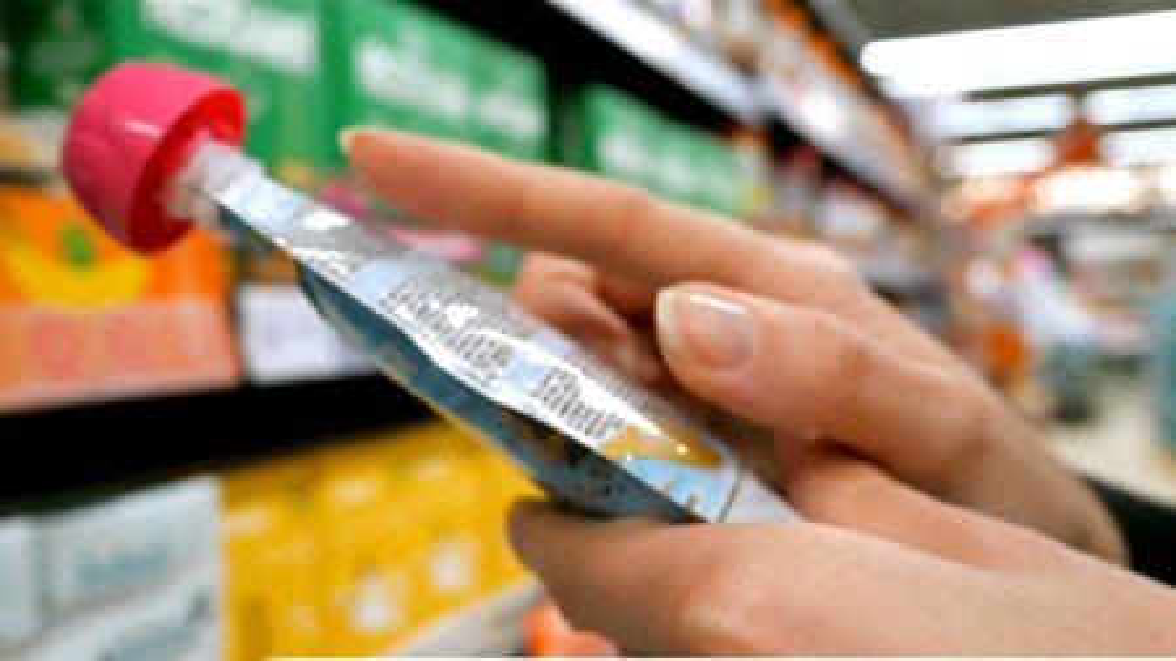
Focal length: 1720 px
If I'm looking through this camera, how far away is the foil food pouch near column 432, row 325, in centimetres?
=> Roughly 29.3 cm.
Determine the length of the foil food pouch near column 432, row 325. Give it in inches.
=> I'd guess 5.5 in.
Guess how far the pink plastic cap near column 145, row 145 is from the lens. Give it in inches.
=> Looks like 12.1 in.
